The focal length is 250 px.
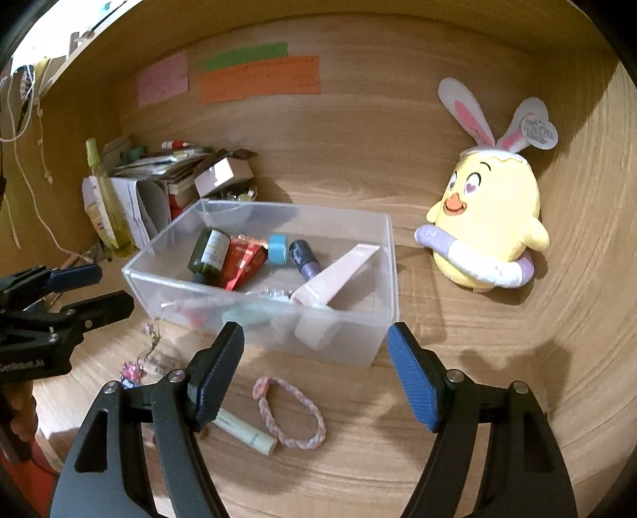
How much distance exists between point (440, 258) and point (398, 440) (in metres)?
0.205

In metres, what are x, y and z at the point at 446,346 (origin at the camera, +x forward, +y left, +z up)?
(0.217, -0.136, -0.083)

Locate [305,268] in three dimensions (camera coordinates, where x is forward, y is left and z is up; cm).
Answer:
(28.0, 0.9, -0.4)

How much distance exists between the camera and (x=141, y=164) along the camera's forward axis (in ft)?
1.032

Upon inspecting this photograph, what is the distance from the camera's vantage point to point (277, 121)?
336mm

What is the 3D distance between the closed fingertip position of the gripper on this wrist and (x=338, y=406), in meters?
0.096

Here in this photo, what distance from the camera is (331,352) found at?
7.93 inches

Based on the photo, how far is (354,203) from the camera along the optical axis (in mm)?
393

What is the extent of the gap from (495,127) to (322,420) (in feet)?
1.344

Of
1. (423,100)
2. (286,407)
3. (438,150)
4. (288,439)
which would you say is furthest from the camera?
(438,150)

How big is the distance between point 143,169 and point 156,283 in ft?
0.735

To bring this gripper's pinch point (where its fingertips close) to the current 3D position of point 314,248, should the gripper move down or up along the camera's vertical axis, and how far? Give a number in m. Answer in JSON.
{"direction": "up", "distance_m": 0.058}

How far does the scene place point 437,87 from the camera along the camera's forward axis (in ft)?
0.801

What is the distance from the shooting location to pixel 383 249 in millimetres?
270

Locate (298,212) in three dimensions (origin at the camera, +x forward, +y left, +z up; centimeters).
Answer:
(29.9, 1.9, 6.4)

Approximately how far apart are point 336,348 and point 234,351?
11.5cm

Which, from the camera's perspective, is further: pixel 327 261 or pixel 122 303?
pixel 327 261

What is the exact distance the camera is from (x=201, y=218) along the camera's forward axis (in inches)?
12.68

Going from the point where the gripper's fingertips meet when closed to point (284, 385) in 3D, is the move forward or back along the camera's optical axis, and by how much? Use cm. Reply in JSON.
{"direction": "forward", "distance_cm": 6.1}

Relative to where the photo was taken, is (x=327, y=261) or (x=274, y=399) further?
(x=327, y=261)

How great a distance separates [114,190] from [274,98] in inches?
11.77

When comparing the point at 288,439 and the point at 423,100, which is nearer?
the point at 288,439

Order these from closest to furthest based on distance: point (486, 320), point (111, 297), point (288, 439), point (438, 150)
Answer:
point (111, 297) < point (288, 439) < point (486, 320) < point (438, 150)

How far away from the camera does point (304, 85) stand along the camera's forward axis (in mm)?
292

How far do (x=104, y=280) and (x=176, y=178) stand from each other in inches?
8.20

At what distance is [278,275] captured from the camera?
30.4cm

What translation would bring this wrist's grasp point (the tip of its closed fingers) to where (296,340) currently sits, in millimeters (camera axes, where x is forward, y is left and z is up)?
(71, 15, -27)
